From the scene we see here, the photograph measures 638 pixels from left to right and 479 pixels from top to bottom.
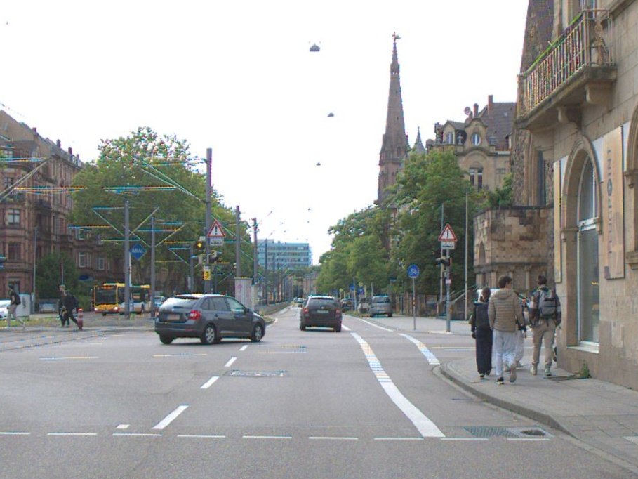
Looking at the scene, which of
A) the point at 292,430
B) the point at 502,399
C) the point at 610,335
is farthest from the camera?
the point at 610,335

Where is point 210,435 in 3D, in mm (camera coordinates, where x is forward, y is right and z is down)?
(12047, -1151, 1989)

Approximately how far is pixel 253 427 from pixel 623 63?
8352mm

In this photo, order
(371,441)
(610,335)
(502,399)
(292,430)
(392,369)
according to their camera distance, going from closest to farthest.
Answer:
(371,441)
(292,430)
(502,399)
(610,335)
(392,369)

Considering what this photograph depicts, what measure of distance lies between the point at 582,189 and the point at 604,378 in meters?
3.93

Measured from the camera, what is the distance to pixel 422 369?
24.2m

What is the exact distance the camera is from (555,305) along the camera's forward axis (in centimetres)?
2045

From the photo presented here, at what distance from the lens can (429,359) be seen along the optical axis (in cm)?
2728

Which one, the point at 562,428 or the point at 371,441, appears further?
the point at 562,428

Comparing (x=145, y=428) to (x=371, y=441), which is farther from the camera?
(x=145, y=428)

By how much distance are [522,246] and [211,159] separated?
28.2 metres

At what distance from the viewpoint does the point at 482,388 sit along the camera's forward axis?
62.2ft

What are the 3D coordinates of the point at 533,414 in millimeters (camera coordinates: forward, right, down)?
(14784, 2815, 2196)

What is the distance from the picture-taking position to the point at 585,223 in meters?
20.5

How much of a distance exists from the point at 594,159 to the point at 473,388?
4.25 meters

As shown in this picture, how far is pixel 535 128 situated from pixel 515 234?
5016cm

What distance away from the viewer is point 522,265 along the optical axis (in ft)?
238

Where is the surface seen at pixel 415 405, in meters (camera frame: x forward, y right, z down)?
(16.18, 1.39, 2.27)

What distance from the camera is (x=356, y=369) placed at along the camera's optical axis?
23894 mm

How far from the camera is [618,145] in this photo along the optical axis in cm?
1751

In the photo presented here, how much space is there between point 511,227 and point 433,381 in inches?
2044

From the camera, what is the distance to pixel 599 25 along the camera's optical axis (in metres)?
17.7

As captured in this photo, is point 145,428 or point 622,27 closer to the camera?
point 145,428
